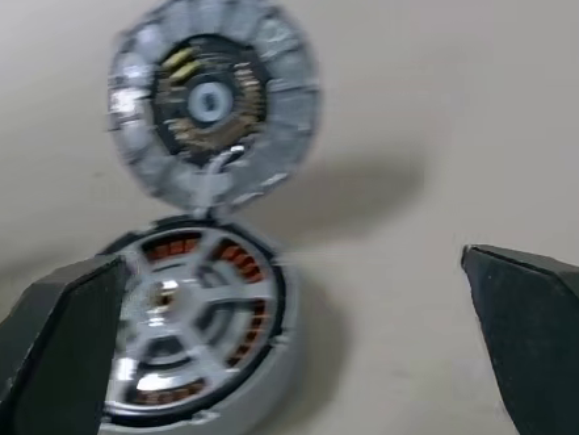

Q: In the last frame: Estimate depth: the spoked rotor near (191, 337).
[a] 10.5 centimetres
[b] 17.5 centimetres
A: [b] 17.5 centimetres
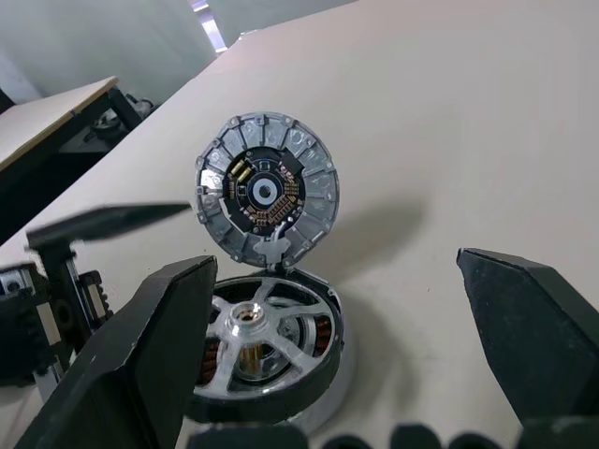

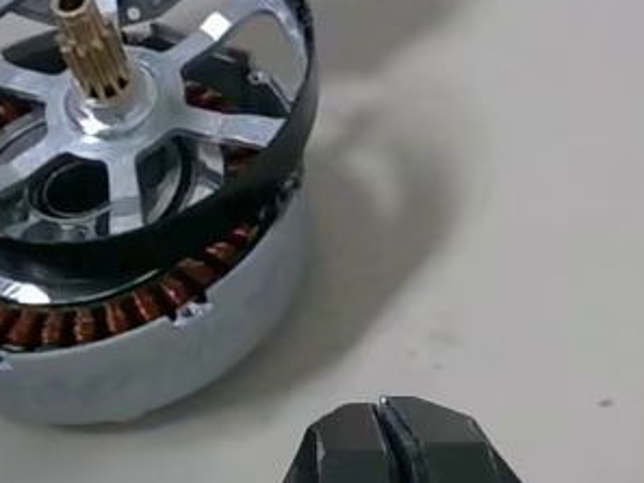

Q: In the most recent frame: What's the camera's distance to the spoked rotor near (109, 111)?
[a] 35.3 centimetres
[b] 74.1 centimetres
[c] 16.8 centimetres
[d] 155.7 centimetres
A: [c] 16.8 centimetres
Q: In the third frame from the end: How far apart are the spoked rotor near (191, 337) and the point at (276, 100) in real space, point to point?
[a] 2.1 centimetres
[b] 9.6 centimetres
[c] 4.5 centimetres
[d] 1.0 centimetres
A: [b] 9.6 centimetres
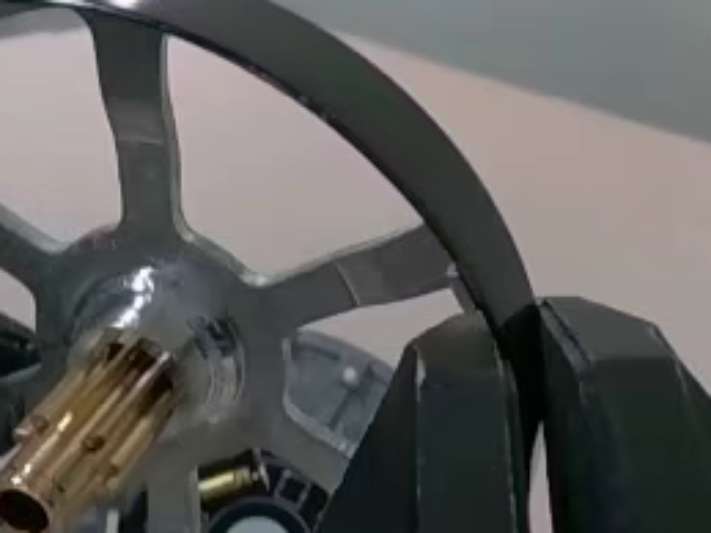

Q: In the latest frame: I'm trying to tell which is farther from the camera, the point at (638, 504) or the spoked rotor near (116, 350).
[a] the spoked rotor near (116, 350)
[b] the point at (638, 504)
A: [a] the spoked rotor near (116, 350)
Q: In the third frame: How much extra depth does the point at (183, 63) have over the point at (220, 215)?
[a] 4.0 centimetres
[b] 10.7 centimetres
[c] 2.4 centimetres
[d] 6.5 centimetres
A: [c] 2.4 centimetres
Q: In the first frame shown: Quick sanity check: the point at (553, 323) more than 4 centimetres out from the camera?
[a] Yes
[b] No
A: [a] Yes
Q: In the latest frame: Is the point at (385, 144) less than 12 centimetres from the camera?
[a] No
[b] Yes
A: [b] Yes
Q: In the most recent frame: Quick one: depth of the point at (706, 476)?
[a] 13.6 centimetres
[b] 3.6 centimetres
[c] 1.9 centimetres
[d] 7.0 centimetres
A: [d] 7.0 centimetres
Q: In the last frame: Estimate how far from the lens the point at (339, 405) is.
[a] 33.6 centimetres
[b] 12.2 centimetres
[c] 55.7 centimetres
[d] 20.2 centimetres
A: [b] 12.2 centimetres
